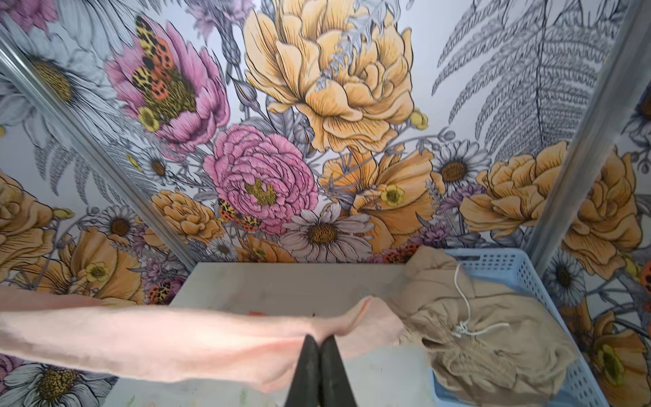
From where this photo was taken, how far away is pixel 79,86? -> 59 cm
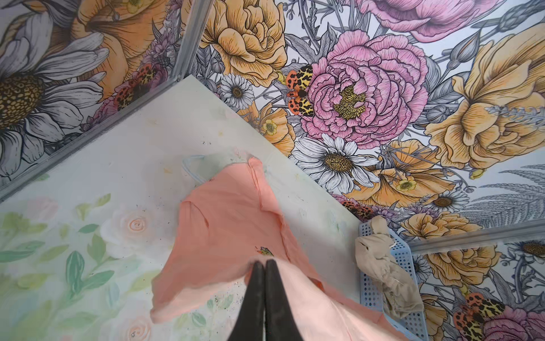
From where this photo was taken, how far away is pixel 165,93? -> 58 cm
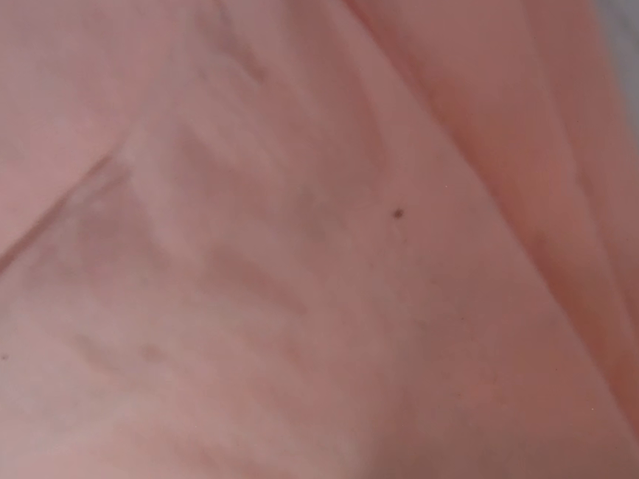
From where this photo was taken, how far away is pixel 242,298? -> 8 cm
